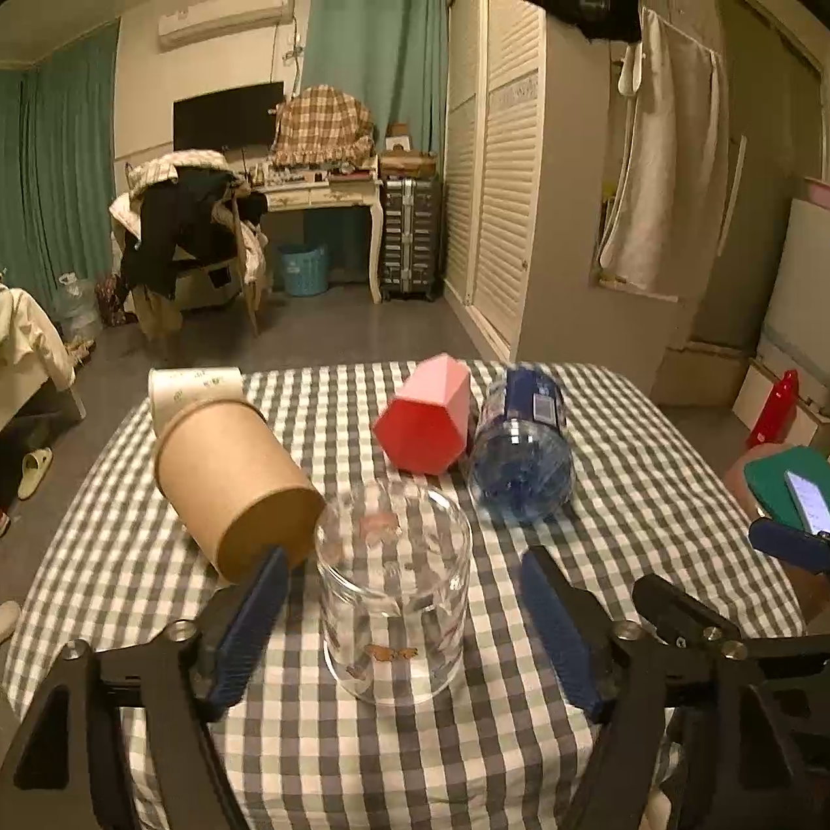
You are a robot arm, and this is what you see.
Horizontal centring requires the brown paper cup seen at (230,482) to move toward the right.
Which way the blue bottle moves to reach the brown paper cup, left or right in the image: left.
